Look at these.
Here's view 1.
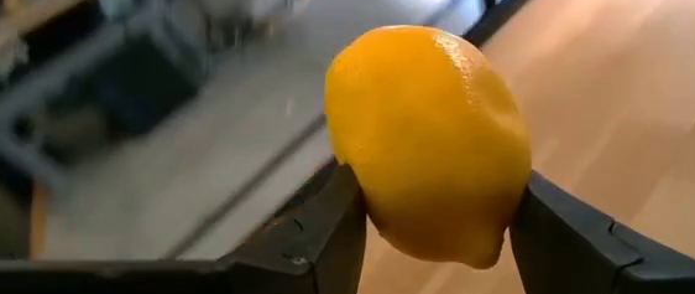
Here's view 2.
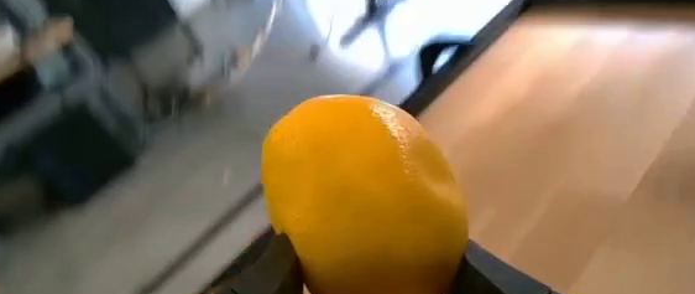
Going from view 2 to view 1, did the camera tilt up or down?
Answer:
down
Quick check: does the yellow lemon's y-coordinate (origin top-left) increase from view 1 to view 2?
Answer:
yes
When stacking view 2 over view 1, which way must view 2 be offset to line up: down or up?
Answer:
up
